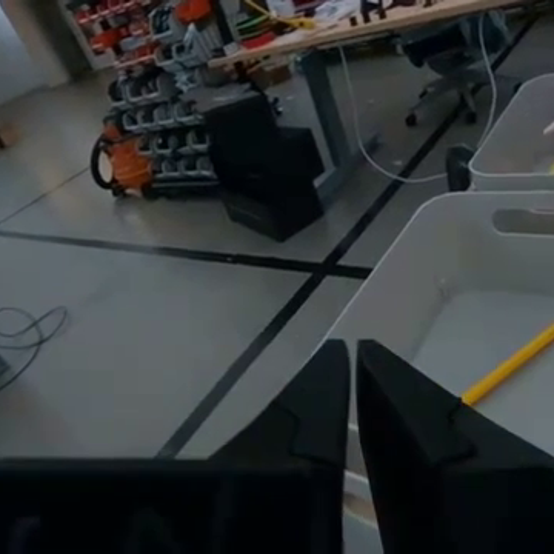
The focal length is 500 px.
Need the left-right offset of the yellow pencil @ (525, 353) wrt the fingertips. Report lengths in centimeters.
right by 11.7 cm
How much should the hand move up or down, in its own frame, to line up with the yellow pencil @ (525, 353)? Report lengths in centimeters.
down by 8.7 cm
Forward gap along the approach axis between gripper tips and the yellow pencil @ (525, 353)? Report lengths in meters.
0.171 m
